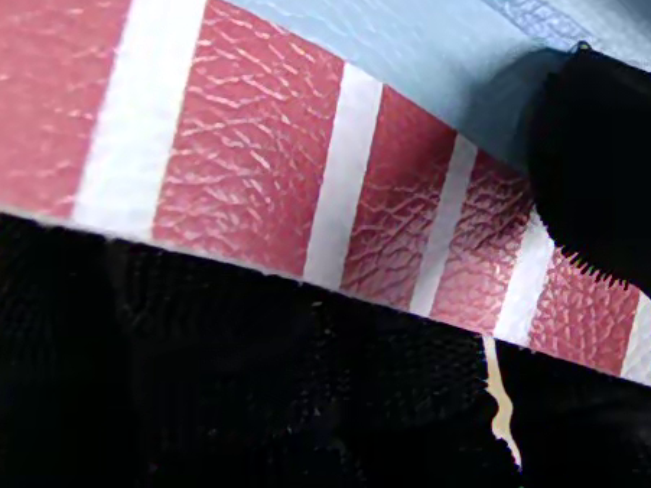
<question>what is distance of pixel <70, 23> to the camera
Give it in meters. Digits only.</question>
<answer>0.071</answer>
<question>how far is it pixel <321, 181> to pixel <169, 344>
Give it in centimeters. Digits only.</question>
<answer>2.2</answer>
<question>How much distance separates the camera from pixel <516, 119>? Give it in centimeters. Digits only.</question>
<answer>9.8</answer>
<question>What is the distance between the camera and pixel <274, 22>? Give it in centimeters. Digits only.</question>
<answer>8.1</answer>
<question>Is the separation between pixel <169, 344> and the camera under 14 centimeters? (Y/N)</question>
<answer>Y</answer>
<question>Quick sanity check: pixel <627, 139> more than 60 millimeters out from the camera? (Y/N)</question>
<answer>Y</answer>
